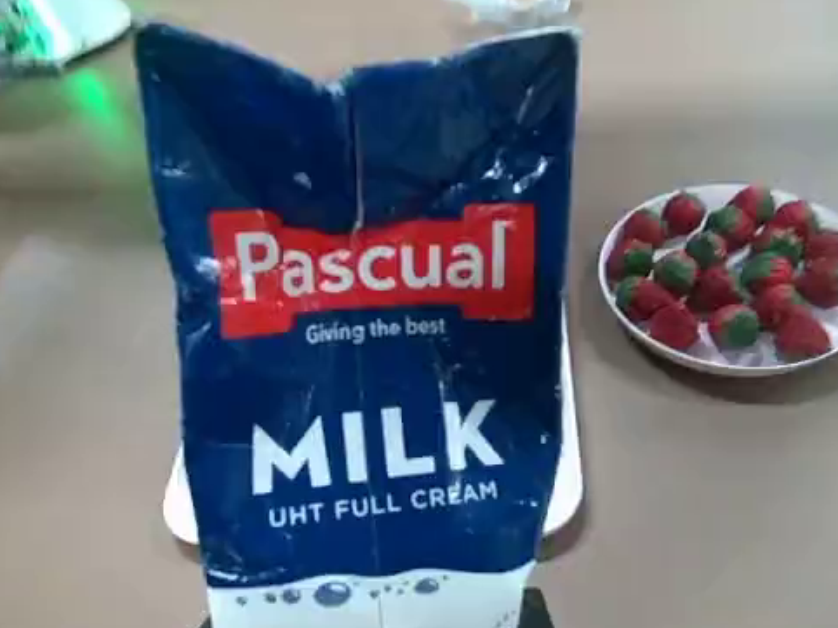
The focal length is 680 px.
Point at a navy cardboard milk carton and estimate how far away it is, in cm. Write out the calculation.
Pixel: (365, 225)
Edges: (183, 408), (559, 411)
Span in the image = sqrt((559 - 183)^2 + (411 - 408)^2) = 376 px
Physical span: about 5.5 cm
Distance = focal length * physical span / span in the image = 680 * 5.5 / 376 = 9.9 cm
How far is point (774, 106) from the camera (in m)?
0.612
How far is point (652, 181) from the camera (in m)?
0.572
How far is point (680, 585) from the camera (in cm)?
36.3
